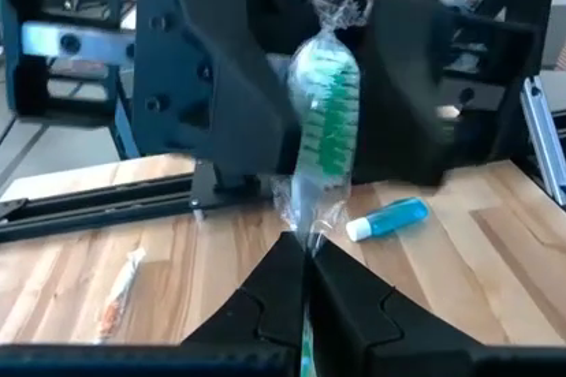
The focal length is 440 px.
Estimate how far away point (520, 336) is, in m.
0.37
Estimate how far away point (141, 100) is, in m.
0.13
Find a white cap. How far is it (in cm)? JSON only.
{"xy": [358, 228], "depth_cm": 50.1}
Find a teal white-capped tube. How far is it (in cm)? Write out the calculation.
Position in the image: (408, 212)
Edges: (347, 234), (425, 205)
Span in the image = sqrt((425 - 347)**2 + (234 - 205)**2) = 83 px
Physical span ~ 9.8 cm
Distance = focal length * physical span / span in the image = 440 * 9.8 / 83 = 52.0 cm
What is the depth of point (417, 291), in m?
0.43
